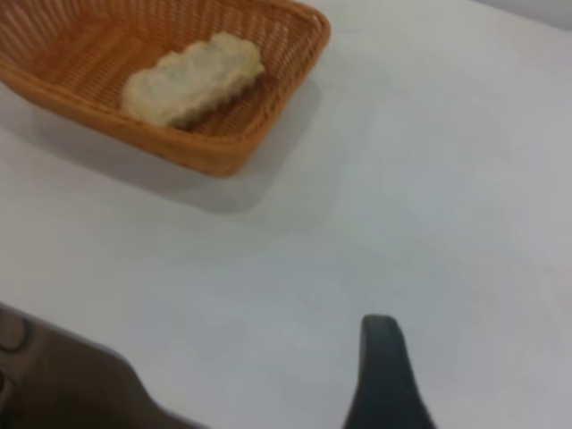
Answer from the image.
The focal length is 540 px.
Next, the distance between pixel (298, 96) and pixel (426, 216). Give it in cm. Format: JSON
Answer: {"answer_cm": 18}
How far apart, point to point, are pixel (91, 338) and pixel (334, 317) in cm? Format: JSON
Answer: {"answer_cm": 19}
Could you estimate how far pixel (380, 66) is from the camera in cm? Format: JSON
Answer: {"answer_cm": 59}
Identify the one closer to the camera: pixel (179, 309) or pixel (426, 216). Format: JSON
Answer: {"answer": "pixel (179, 309)"}
Which is further into the scene, pixel (298, 96) or pixel (91, 338)? Format: JSON
Answer: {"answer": "pixel (298, 96)"}
Quick sanity check: pixel (334, 317) more than 70 cm out from the camera? Format: JSON
Answer: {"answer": false}
the depth at pixel (105, 213) in cm? Format: JSON
Answer: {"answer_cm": 47}
